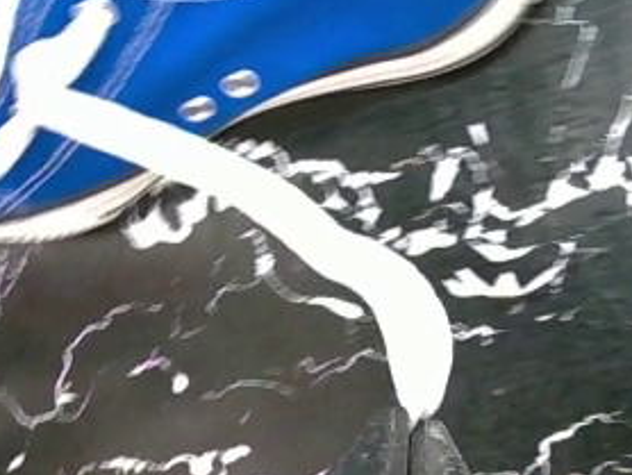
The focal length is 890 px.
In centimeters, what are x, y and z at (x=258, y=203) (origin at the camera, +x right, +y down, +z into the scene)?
(-1.8, -1.1, 29.8)

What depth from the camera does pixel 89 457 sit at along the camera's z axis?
0.349 m

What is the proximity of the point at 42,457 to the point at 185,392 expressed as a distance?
8.1 centimetres

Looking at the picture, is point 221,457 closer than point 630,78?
No

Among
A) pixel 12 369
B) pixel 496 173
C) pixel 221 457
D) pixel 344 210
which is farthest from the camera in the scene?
pixel 12 369

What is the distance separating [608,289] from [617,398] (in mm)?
32

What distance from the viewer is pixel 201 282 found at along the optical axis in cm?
31.7

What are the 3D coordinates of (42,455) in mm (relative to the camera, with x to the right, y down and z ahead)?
(-109, 88, 363)

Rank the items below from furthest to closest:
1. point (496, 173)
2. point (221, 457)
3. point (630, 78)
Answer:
1. point (221, 457)
2. point (496, 173)
3. point (630, 78)

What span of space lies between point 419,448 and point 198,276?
202mm

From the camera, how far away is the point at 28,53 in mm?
253

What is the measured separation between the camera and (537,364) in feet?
0.834

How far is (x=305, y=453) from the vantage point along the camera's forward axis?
0.977 feet

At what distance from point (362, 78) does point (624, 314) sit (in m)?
0.099

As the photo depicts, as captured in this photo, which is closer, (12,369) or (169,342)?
(169,342)

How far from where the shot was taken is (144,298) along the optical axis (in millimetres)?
330

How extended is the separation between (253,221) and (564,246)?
10.7 centimetres

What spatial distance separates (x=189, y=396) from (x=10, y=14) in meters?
0.140

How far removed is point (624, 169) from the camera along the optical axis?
23.9cm

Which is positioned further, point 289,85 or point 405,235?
point 405,235

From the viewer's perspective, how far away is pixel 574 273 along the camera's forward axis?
0.248 meters

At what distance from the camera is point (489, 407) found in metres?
0.262

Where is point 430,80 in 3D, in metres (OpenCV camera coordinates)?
(0.035, -0.047, 0.269)
